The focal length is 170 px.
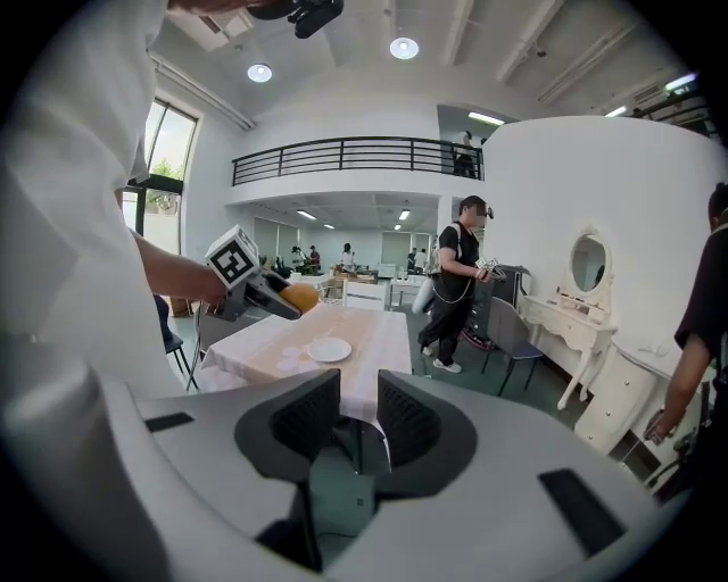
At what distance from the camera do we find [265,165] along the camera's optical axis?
340.2cm

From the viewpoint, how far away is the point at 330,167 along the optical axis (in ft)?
10.852

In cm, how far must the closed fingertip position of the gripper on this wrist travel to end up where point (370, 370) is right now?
43.1

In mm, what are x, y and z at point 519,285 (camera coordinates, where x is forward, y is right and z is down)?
(1683, 1901, -29)

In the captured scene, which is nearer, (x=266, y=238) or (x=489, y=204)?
(x=489, y=204)

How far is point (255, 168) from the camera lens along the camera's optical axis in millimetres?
3498

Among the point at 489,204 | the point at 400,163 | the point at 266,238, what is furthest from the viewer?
the point at 266,238

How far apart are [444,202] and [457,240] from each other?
244.0 centimetres

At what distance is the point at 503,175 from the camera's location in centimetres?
221.9

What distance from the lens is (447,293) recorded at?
54.02 inches

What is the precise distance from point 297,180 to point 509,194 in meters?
4.147

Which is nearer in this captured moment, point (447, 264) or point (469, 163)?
point (447, 264)

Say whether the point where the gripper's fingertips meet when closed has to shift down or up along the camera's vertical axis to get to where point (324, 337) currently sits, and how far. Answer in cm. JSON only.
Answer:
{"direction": "down", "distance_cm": 14.5}

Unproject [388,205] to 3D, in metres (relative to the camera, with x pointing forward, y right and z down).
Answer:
(4.502, 0.692, -2.320)

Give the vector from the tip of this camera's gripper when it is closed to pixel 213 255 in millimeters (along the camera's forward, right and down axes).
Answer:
(102, -219, -103)

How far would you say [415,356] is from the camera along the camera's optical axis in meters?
1.839

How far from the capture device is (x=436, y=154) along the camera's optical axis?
3004 millimetres

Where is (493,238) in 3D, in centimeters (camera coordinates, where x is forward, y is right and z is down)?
(273.5, 244.1, -94.6)

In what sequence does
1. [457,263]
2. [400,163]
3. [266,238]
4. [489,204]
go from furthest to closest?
[266,238]
[400,163]
[489,204]
[457,263]

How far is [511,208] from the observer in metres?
2.152

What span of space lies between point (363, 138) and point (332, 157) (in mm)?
797

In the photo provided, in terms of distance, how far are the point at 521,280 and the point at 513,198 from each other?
148.9 cm

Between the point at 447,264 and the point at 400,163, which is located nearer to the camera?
the point at 447,264

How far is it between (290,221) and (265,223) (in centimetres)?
90.2

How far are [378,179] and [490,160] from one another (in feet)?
7.722

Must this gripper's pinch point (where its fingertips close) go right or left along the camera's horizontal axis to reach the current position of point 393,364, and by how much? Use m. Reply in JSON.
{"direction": "right", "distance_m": 0.101}

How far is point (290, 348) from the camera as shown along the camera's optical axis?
1.869 ft
